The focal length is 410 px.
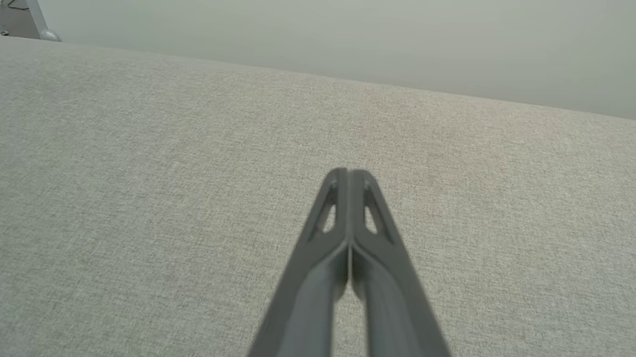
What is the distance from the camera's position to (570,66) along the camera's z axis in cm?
56.8

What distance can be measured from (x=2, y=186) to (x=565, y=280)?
39.0 centimetres

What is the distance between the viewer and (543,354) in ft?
0.73

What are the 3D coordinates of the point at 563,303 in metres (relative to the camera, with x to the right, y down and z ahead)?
(0.149, 0.076, 0.244)

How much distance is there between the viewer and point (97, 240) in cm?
26.4

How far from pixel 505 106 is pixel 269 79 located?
10.25 inches

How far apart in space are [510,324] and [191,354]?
0.579 feet

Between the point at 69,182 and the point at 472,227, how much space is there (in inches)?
11.41

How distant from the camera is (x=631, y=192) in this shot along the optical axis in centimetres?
32.1

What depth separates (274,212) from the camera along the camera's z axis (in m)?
0.28

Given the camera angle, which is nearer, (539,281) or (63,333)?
(63,333)

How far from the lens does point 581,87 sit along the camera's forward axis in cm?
58.5

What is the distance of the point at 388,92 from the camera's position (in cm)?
43.9

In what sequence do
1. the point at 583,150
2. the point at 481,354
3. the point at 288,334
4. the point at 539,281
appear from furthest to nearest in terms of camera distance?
the point at 583,150
the point at 539,281
the point at 481,354
the point at 288,334

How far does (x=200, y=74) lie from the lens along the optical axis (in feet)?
1.44

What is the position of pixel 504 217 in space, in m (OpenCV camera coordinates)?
(0.135, 0.028, 0.290)

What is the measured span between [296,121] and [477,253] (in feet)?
0.62

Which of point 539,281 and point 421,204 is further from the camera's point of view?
point 421,204

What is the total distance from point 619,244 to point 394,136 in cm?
18.6

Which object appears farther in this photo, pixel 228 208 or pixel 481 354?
pixel 228 208

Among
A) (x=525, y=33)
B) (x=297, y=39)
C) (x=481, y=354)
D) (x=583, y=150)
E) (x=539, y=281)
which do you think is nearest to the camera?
(x=481, y=354)

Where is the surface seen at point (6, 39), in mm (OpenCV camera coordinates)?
(-398, -177, 508)

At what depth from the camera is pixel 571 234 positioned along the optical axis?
0.28m
